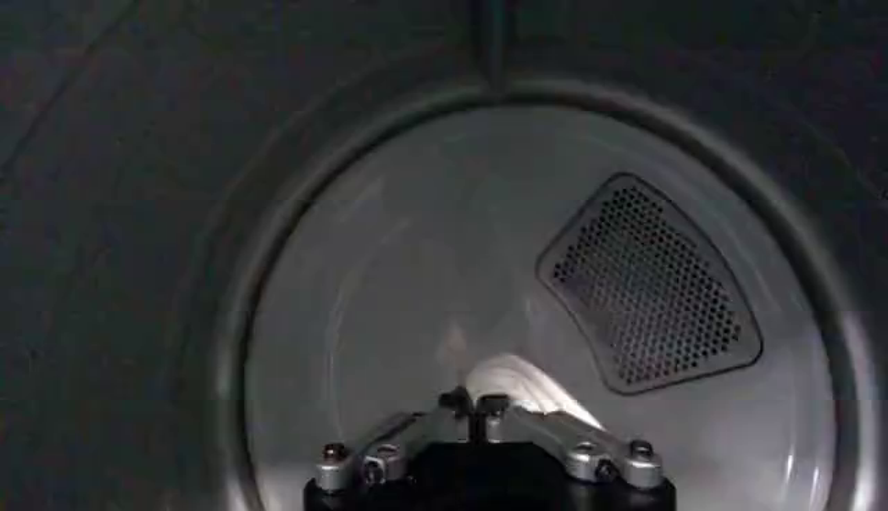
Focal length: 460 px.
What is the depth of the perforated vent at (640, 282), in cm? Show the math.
Actual size ≈ 22.1 cm
Opposite edges: (590, 202), (699, 375)
Size in the image = √((699 − 590)² + (375 − 202)²) = 204 px
Distance = focal length × actual size ÷ size in the image = 460 × 22.1 ÷ 204 = 49.8 cm
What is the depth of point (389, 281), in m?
0.549
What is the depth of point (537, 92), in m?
0.523
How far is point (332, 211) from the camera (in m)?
0.550
